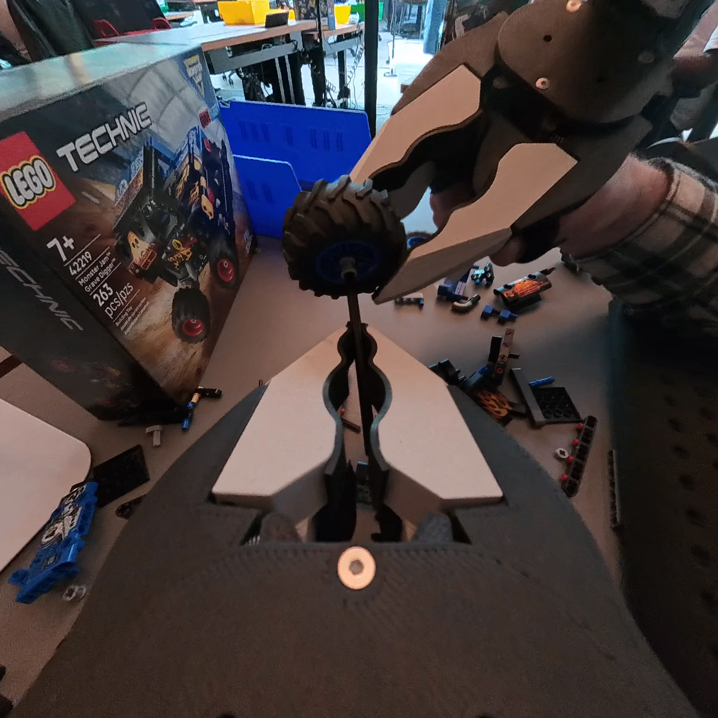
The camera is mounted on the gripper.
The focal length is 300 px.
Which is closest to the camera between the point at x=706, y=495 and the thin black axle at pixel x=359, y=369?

thin black axle at pixel x=359, y=369

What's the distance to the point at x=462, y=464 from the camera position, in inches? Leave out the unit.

2.8

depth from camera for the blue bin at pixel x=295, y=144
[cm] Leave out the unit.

50.1

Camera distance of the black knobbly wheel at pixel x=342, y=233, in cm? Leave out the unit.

11.5

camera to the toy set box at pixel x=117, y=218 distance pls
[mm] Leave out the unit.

176

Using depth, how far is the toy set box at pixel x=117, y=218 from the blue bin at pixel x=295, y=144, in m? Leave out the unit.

0.426

